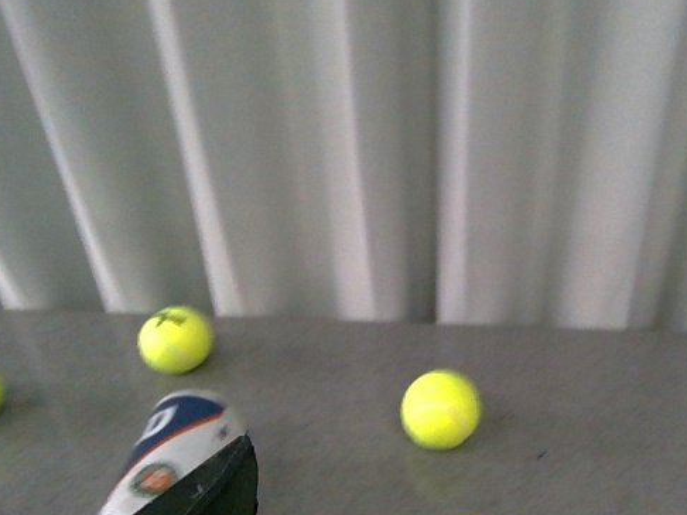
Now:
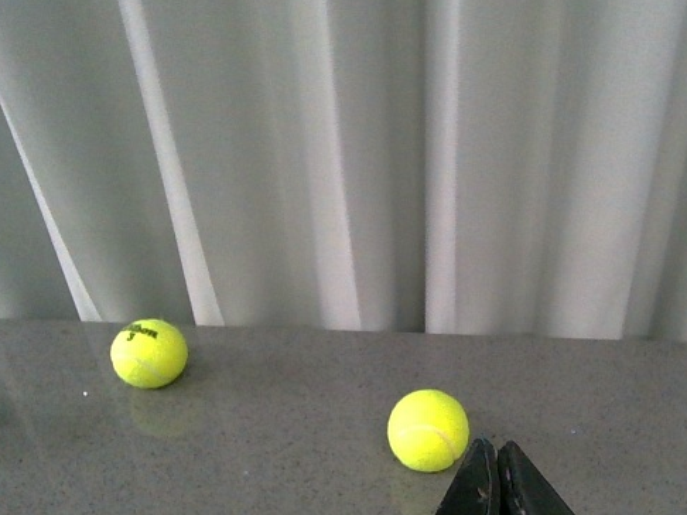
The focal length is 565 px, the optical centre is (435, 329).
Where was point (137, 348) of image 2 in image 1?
[164, 335]
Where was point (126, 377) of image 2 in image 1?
[153, 362]
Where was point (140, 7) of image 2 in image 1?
[169, 12]
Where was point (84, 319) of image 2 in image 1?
[111, 309]
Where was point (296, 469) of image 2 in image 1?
[314, 447]
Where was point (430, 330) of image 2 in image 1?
[441, 320]
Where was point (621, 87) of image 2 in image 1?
[624, 84]
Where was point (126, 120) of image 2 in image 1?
[153, 120]
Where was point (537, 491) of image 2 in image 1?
on the gripper
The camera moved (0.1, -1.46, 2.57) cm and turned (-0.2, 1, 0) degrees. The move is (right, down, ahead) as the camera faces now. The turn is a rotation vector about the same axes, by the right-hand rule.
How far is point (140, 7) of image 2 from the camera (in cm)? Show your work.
Match in image 1: (169, 12)
Lens distortion: small
With the camera's turn undone = (169, 12) rotated by (0.2, -1, 0) degrees = (156, 7)
Parallax in x = 156 - 140 = 16 px
Pixels from centre = 156 - 435 = -279 px
Depth = (focal length * move right - pixels from centre * move ahead) / parallax = (565 * 0.1 - (-279) * 2.57) / 16 = (56.5 - (-717.03)) / 16 = 773.53 / 16 = 48.3 cm
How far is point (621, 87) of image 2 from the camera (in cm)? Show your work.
Match in image 1: (624, 84)
Lens distortion: small
With the camera's turn undone = (624, 84) rotated by (0.2, -1, 0) degrees = (613, 83)
Parallax in x = 613 - 621 = -8 px, too small to triangulate
Depth by eye ≈ 52.7 cm
